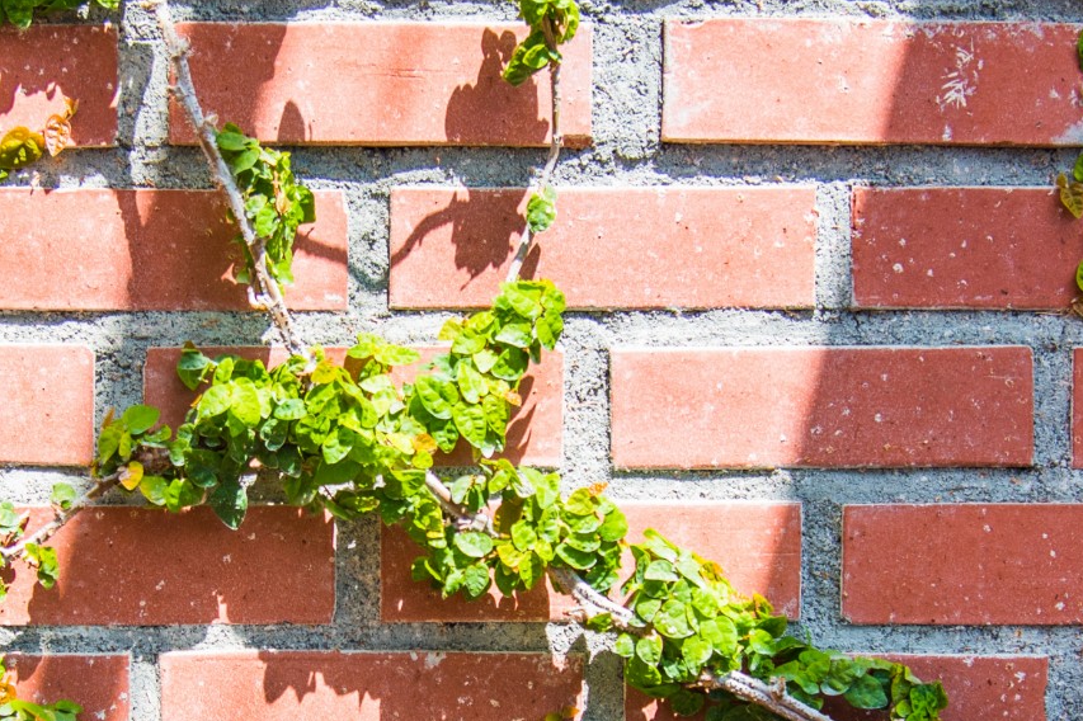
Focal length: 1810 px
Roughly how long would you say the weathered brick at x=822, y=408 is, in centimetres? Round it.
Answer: 20 centimeters
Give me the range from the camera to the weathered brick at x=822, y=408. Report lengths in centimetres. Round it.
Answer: 86 centimeters
